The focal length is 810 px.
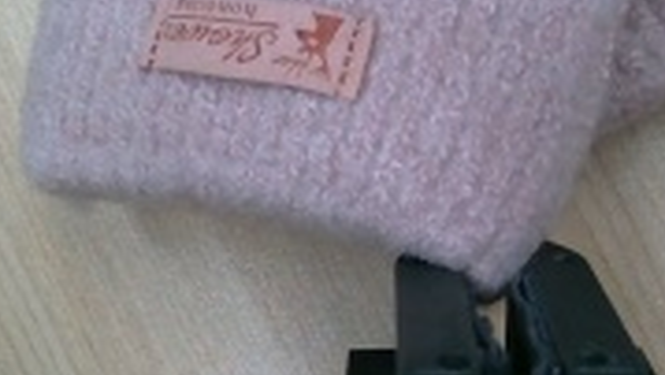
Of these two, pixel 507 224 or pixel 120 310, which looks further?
pixel 120 310

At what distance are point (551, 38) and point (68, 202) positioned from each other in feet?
0.270

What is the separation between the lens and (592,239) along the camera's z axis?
121 mm

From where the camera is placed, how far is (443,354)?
7.6 cm

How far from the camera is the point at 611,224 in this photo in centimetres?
12.0

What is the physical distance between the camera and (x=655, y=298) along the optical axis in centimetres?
11.8

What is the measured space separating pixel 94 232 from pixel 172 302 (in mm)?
18

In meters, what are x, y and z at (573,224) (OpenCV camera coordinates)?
(0.037, 0.006, 0.122)

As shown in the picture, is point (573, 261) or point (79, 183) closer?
point (573, 261)

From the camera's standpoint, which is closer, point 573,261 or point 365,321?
point 573,261

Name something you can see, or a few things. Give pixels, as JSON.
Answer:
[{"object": "small orange label", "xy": [261, 46]}]

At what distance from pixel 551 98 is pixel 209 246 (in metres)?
0.059

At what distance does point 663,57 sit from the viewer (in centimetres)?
11.6

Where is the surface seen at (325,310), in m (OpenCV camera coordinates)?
(-0.001, 0.019, 0.127)

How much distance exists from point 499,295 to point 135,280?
66mm

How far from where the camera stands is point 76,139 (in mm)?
121

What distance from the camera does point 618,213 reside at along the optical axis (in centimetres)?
12.0

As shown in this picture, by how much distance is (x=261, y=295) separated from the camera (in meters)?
0.130
